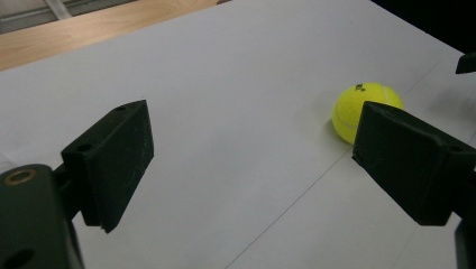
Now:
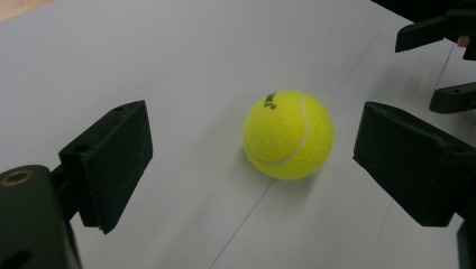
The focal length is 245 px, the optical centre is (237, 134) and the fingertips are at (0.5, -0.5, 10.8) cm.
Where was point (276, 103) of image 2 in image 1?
[365, 88]
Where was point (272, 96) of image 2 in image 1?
[361, 84]
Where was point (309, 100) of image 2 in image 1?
[389, 89]
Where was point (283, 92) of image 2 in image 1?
[369, 83]
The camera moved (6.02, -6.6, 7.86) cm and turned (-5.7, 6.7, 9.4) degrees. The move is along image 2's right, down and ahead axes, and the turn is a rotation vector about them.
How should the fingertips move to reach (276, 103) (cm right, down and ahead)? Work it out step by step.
Same point in image 1: (365, 88)
Lens distortion: small
Without the rotation = (365, 88) rotated by (5.7, -6.7, -9.4) degrees = (323, 48)
Shift in y = 48 - 103 = -55 px
Pixels from centre = 48 - 134 = -86 px
Depth = (focal length × move down - pixels from centre × move ahead) / shift = (245 × (-6.6) - (-86) × 7.86) / (-55) = (-1617 - (-675.96)) / (-55) = -941.04 / (-55) = 17.1 cm
Right of the camera = (x - centre x) × depth / focal length = (276 - 237) × 17.1 / 245 = 2.7 cm
Down from the camera = (y - centre y) × depth / focal length = (103 - 134) × 17.1 / 245 = -2.2 cm
From the fingertips = (right, down, depth) - fingertips = (2.7, -2.2, 17.1) - (0.5, -0.5, 10.8) = (2.2, -1.7, 6.3) cm
Between the fingers? no
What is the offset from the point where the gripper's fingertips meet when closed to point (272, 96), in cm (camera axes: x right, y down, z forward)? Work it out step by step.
Same point in image 1: (361, 84)
Lens distortion: small
Without the rotation = (361, 84) rotated by (5.7, -6.7, -9.4) degrees = (319, 44)
Shift in y = 44 - 96 = -52 px
Pixels from centre = 44 - 134 = -90 px
Depth = (focal length × move down - pixels from centre × move ahead) / shift = (245 × (-6.6) - (-90) × 7.86) / (-52) = (-1617 - (-707.4)) / (-52) = -909.6 / (-52) = 17.5 cm
Right of the camera = (x - centre x) × depth / focal length = (272 - 237) × 17.5 / 245 = 2.5 cm
Down from the camera = (y - centre y) × depth / focal length = (96 - 134) × 17.5 / 245 = -2.7 cm
From the fingertips = (right, down, depth) - fingertips = (2.5, -2.7, 17.5) - (0.5, -0.5, 10.8) = (2.0, -2.2, 6.7) cm
Between the fingers? no
